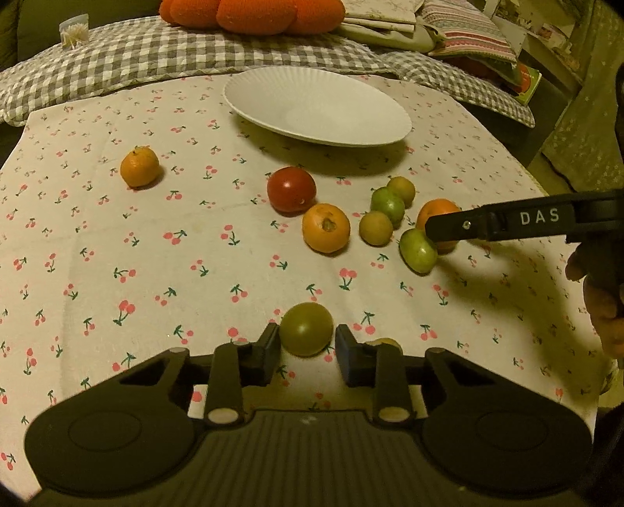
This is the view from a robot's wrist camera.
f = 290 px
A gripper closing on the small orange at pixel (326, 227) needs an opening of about 0.033 metres.
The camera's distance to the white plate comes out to 0.328 metres.
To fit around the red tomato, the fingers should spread 0.037 metres.
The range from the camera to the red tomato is 0.207 metres.
